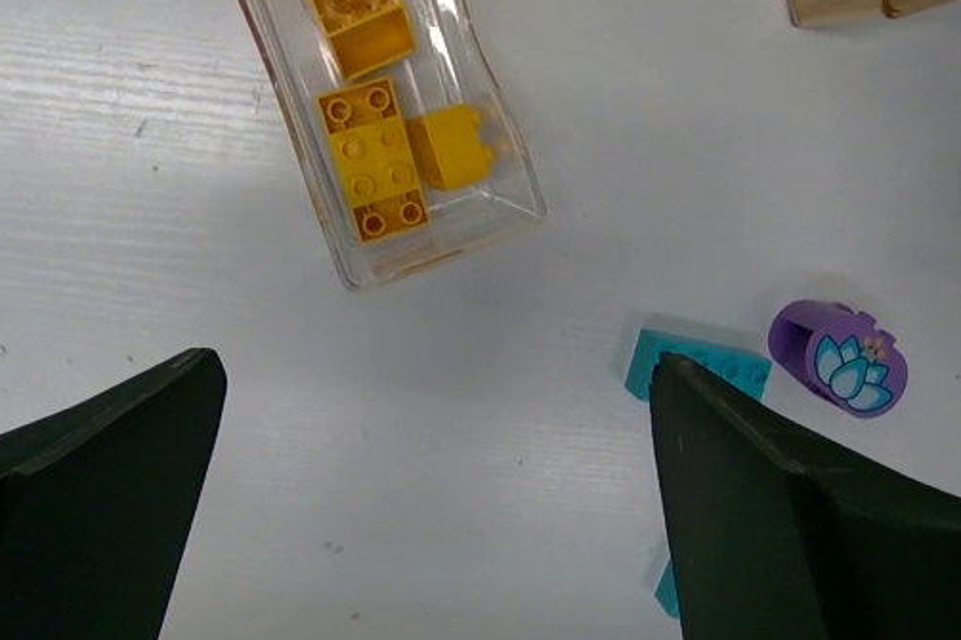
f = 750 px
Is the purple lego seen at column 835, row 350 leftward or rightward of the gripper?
right
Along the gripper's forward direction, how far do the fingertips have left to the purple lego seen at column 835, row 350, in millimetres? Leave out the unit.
121
